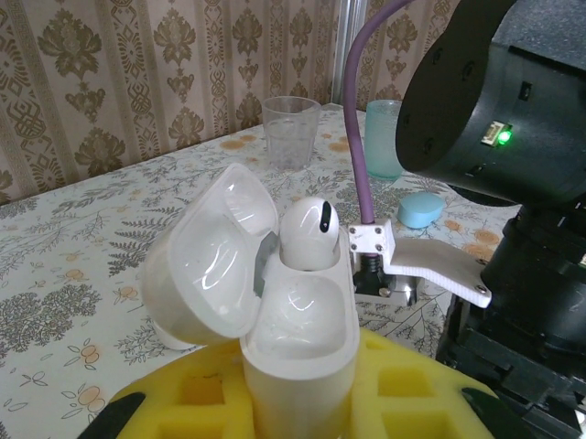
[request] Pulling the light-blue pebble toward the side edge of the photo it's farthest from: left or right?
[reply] left
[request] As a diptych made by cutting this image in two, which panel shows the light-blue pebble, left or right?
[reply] right
